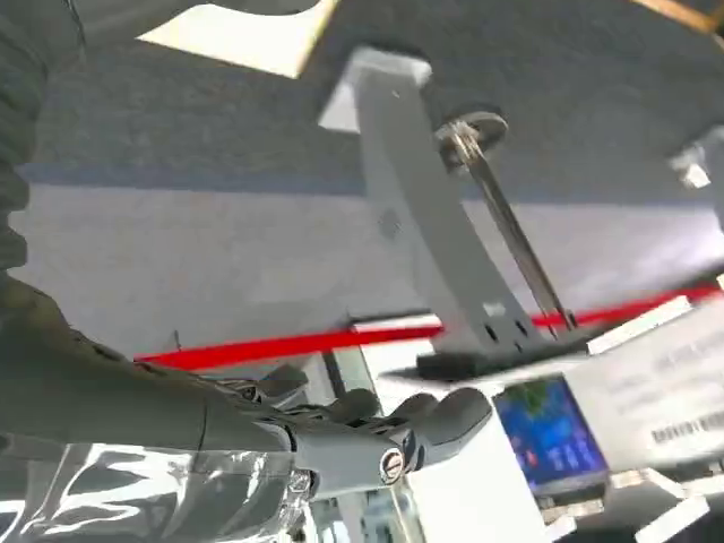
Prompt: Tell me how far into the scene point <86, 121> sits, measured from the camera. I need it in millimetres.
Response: 1377 mm

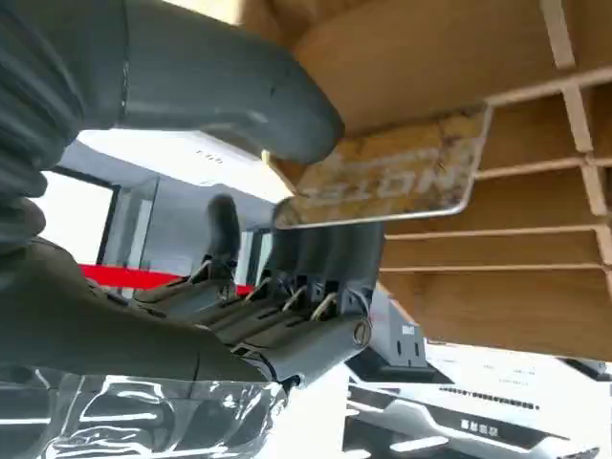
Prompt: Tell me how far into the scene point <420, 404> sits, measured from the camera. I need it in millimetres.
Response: 8016 mm

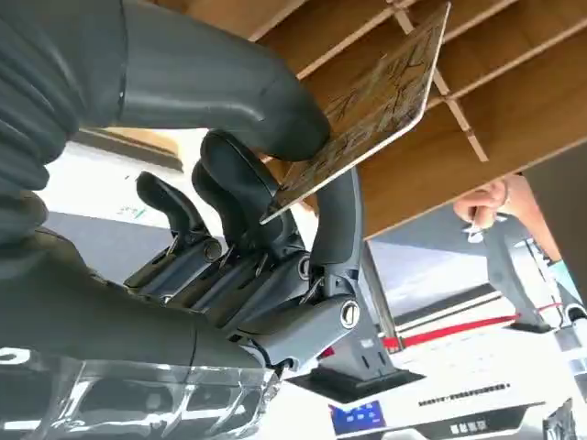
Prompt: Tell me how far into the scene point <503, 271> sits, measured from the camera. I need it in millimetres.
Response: 3163 mm

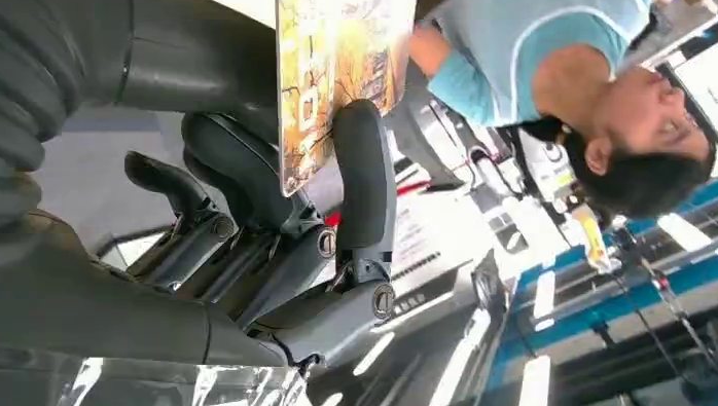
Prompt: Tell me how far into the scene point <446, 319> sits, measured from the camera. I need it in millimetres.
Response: 7943 mm

